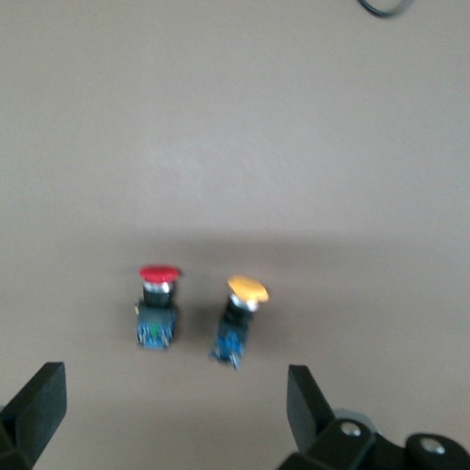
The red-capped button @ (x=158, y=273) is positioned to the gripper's left.
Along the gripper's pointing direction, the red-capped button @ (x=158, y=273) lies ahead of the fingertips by 0.210 m.
